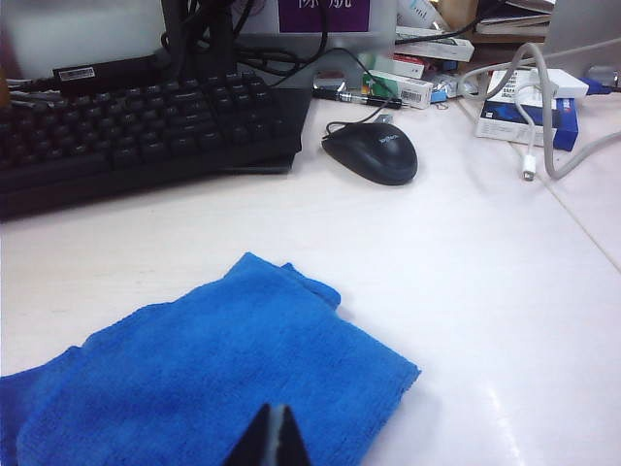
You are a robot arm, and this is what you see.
the black mouse at (375, 150) from gripper fingertips - 0.334 metres
sideways move to the black keyboard at (107, 143) - left by 0.177 metres
the black keyboard at (107, 143) distance along gripper axis - 0.308 metres
